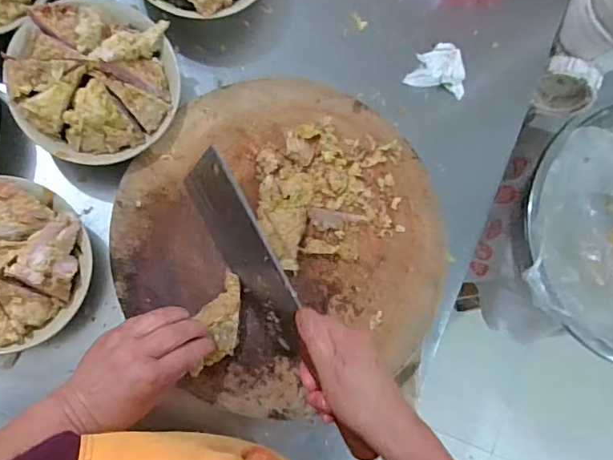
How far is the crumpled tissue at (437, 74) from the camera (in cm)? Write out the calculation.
Edges: (403, 78), (465, 78)
True size: about 7.2 cm
Size in the image = 465 - 403 = 62 px
Focal length: about 490 px
Distance = focal length * true size / size in the image = 490 * 7.2 / 62 = 56.9 cm
